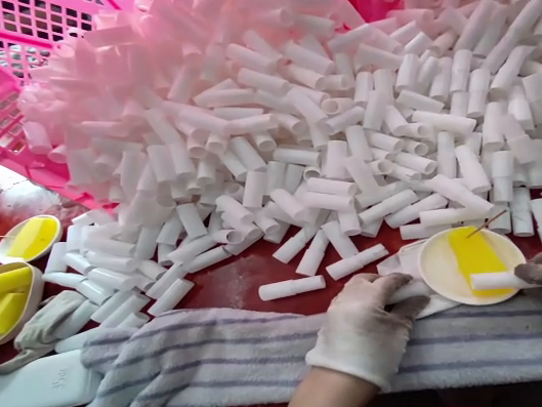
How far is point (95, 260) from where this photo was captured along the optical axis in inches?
18.47

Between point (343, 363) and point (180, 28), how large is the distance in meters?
0.486

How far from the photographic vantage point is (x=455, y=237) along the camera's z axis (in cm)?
29.9

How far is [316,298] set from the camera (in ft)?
1.188

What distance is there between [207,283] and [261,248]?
0.085 metres

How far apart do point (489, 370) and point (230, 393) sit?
0.786 ft

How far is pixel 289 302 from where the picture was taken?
1.224 ft

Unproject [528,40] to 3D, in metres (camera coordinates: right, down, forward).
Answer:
(0.305, -0.261, 0.326)

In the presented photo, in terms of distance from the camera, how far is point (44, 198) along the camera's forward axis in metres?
0.669

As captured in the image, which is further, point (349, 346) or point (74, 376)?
point (74, 376)

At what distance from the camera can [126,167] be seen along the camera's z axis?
427 millimetres

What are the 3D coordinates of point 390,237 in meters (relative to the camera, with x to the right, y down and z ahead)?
(0.137, 0.053, 0.349)

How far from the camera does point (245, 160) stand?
15.57 inches

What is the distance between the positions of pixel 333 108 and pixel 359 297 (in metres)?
0.264

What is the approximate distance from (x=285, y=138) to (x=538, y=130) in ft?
0.987

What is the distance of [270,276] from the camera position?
40.5 centimetres

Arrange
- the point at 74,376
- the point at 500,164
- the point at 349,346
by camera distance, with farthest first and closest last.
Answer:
1. the point at 74,376
2. the point at 500,164
3. the point at 349,346

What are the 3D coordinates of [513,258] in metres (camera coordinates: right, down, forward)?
(0.232, 0.071, 0.265)

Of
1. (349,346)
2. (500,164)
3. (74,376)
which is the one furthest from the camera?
(74,376)

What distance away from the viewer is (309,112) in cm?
36.3

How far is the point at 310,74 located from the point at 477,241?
0.994 ft
